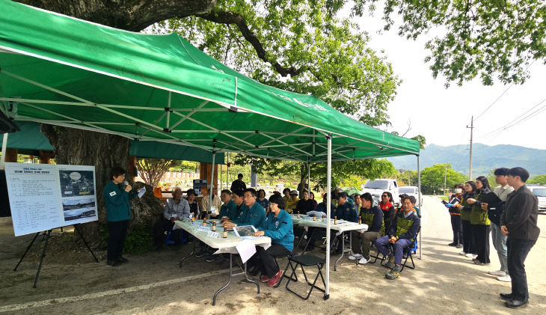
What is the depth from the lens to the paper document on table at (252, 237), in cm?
389.1
